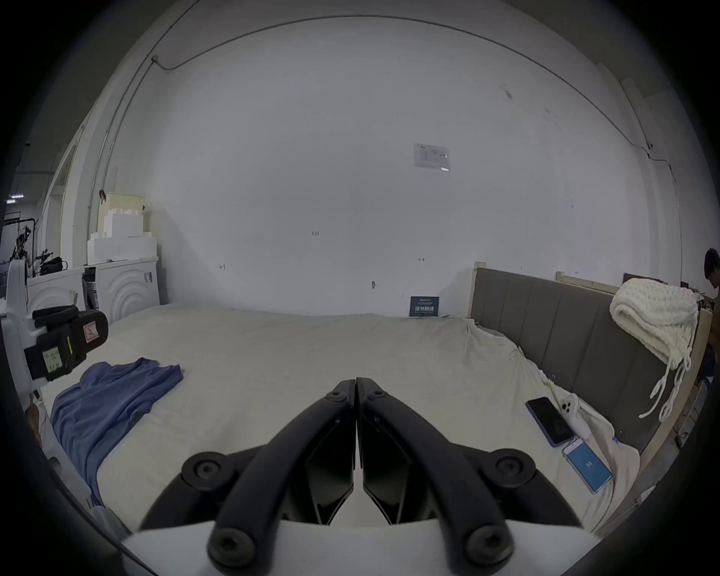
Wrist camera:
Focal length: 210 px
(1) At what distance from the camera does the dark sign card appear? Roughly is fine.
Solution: About 122 centimeters.
